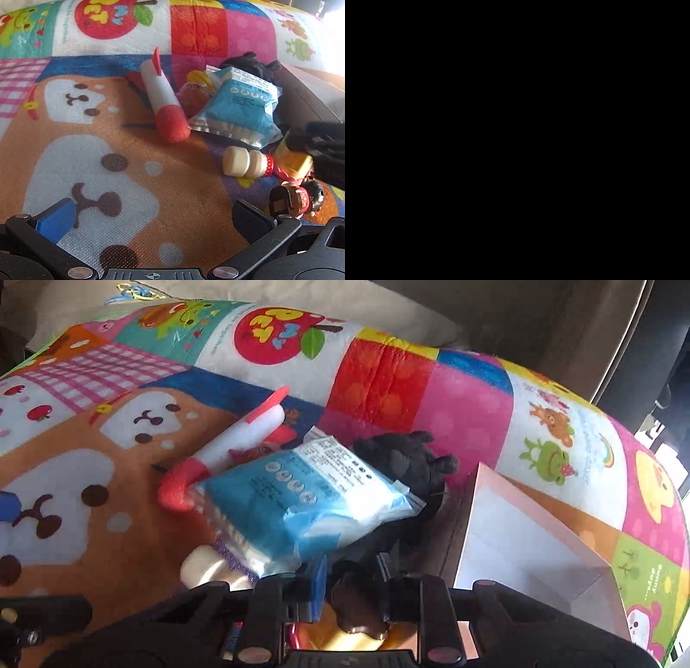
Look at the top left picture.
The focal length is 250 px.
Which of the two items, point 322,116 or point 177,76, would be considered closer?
point 322,116

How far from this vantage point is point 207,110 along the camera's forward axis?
22.3 cm

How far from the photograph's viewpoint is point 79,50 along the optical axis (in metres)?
0.366

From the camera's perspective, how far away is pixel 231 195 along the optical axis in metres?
0.199

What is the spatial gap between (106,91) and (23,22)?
0.246 m

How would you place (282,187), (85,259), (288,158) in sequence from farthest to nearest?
1. (288,158)
2. (282,187)
3. (85,259)

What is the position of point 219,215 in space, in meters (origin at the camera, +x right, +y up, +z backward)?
(0.036, -0.057, -0.179)

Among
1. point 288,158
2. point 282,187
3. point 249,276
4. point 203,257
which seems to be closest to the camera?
point 249,276

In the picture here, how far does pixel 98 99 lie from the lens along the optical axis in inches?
10.84

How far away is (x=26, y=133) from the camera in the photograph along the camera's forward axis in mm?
197

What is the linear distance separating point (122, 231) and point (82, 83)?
21.9cm

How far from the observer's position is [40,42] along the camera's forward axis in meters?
0.351

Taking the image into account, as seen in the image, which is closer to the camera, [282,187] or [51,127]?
[282,187]

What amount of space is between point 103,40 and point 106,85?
112 mm

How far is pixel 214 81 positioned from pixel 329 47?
37.2cm

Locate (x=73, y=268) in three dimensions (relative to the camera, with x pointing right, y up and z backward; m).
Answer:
(-0.028, -0.038, -0.061)

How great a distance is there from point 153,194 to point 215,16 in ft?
1.116

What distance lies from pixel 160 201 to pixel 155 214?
0.012 m

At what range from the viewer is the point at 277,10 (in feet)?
1.541

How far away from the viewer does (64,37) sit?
358 mm

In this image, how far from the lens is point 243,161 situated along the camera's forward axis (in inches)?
8.05

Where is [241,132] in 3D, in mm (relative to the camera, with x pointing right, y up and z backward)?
(63, 7, -219)

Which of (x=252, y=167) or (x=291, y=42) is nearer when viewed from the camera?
(x=252, y=167)
